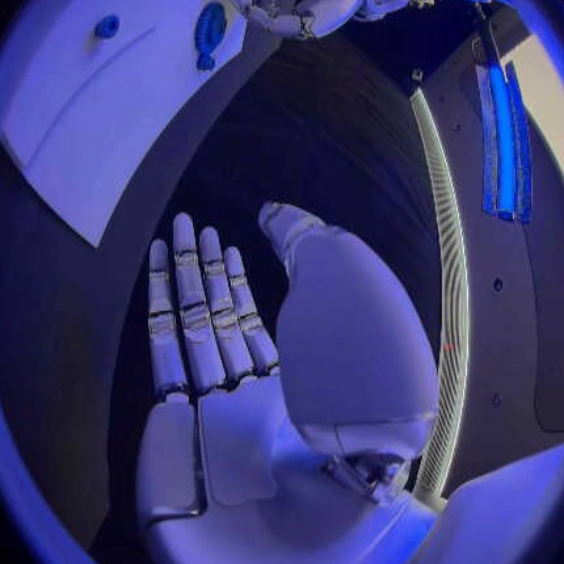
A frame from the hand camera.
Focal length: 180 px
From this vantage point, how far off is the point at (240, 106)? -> 32.9 cm.
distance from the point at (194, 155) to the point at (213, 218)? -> 12.2 cm.
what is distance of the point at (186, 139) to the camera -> 23.9 cm.
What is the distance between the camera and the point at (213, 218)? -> 27.9 cm.
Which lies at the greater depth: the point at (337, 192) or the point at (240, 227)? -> The point at (337, 192).
